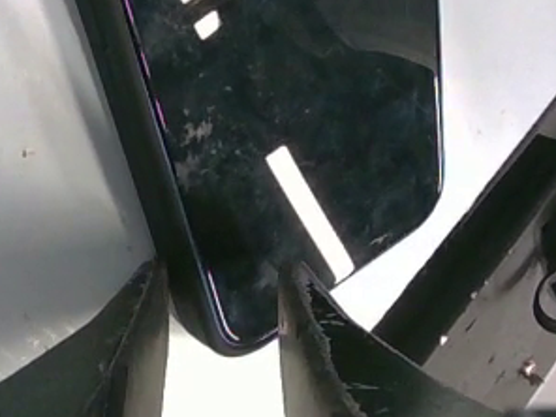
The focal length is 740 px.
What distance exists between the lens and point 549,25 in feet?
0.80

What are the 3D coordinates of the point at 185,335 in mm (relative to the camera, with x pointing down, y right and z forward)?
(29, -21, 168)

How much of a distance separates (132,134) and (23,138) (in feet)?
0.07

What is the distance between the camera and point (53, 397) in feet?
0.26

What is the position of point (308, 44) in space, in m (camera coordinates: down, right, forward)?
(-0.031, 0.006, 0.140)

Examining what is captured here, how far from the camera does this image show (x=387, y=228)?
7.54 inches

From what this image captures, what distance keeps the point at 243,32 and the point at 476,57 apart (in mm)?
109

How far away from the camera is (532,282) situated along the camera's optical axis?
311 millimetres

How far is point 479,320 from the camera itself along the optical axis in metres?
0.29

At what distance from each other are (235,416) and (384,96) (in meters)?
0.09

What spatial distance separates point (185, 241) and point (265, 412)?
80 mm

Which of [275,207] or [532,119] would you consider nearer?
[275,207]

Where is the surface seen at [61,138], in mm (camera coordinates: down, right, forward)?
(-12, -37, 123)

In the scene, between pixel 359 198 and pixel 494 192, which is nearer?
pixel 359 198

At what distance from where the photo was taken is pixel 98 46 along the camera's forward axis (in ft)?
0.40

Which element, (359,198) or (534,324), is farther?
(534,324)

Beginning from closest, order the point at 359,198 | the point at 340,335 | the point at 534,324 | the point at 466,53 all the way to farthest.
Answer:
the point at 340,335 < the point at 359,198 < the point at 466,53 < the point at 534,324

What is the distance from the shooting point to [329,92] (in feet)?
0.49

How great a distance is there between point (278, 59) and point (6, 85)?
5.0 centimetres

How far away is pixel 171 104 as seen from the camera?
0.13 metres

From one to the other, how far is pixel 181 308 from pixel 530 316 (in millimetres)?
208

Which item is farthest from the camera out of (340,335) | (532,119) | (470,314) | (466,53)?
(470,314)

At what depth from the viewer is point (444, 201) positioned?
0.773 feet
